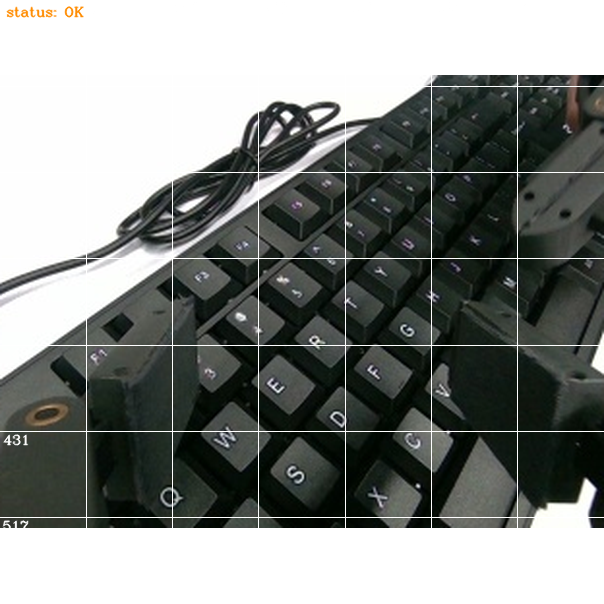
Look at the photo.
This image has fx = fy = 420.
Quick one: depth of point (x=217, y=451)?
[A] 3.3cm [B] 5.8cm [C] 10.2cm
[C] 10.2cm
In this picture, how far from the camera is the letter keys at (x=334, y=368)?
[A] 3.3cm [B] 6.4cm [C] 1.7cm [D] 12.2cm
[D] 12.2cm
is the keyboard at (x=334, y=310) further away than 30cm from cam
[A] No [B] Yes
[A] No
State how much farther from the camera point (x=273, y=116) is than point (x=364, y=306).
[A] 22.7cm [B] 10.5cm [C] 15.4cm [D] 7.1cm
[D] 7.1cm
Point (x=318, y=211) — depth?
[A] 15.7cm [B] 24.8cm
[A] 15.7cm
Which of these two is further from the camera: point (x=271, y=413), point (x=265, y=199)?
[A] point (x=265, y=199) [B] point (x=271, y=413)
[A] point (x=265, y=199)
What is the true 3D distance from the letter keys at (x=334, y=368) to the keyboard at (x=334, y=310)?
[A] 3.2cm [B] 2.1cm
[B] 2.1cm
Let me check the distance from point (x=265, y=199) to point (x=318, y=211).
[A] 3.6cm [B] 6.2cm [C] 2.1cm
[C] 2.1cm
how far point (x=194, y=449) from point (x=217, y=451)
0.7cm.
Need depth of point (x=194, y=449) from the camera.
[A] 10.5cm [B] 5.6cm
[A] 10.5cm
